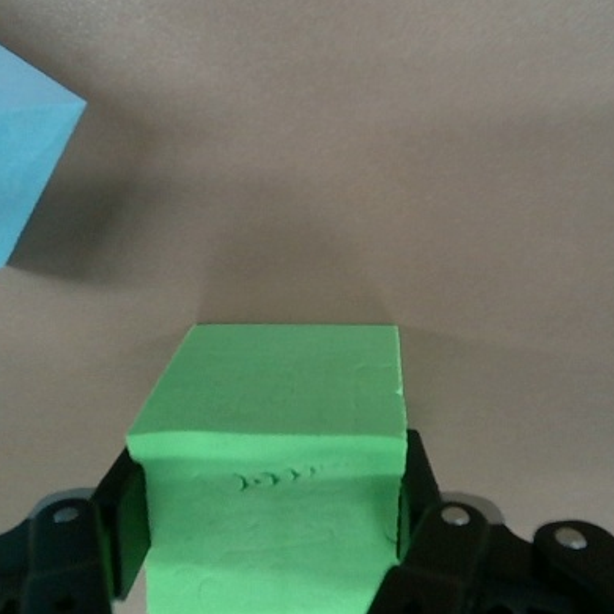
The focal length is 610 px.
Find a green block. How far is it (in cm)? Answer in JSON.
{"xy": [266, 438], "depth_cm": 12.9}
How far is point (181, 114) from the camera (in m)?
0.168
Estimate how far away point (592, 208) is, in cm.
16.7
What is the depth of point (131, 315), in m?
0.186
